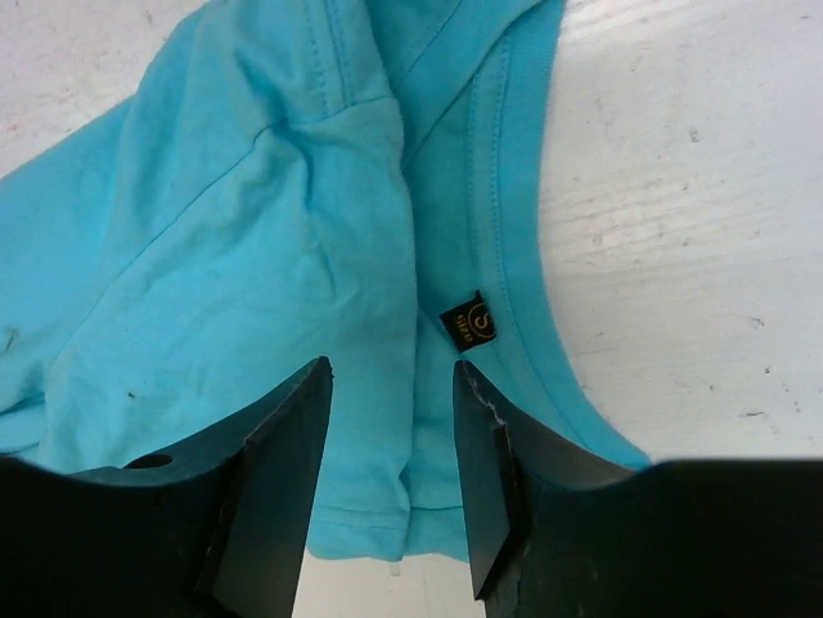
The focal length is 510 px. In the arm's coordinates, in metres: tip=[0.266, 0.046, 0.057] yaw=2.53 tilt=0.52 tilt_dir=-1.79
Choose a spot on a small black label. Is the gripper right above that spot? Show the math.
Small black label: pixel (470, 321)
Where the gripper would land: (414, 328)
Error right in the picture ≈ 0.019 m
Error up in the picture ≈ 0.003 m
Picture right, in the arm's axes = (cos(yaw), sin(yaw)) = (cos(2.53), sin(2.53)) = (-0.819, 0.574)
Picture up, in the arm's axes = (-sin(yaw), cos(yaw)) = (-0.574, -0.819)
Move = error right * picture right + error up * picture up = 0.019 * (-0.819, 0.574) + 0.003 * (-0.574, -0.819) = (-0.017, 0.008) m
Target = tip + move = (0.266, 0.046) + (-0.017, 0.008) = (0.249, 0.054) m
Distance to move = sqrt((-0.017)^2 + 0.008^2) = 0.019 m
Lined up (within 0.02 m)? 0.019 < 0.02, so yes
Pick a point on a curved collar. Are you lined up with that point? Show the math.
Curved collar: pixel (515, 231)
Where the gripper would land: (414, 328)
Error right in the picture ≈ 0.032 m
Error up in the picture ≈ 0.035 m
Picture right, in the arm's axes = (cos(yaw), sin(yaw)) = (cos(2.53), sin(2.53)) = (-0.819, 0.574)
Picture up, in the arm's axes = (-sin(yaw), cos(yaw)) = (-0.574, -0.819)
Move = error right * picture right + error up * picture up = 0.032 * (-0.819, 0.574) + 0.035 * (-0.574, -0.819) = (-0.046, -0.010) m
Target = tip + move = (0.266, 0.046) + (-0.046, -0.010) = (0.220, 0.036) m
Distance to move = sqrt((-0.046)^2 + (-0.010)^2) = 0.047 m
Lined up (within 0.02 m)? 0.047 >= 0.02, so no
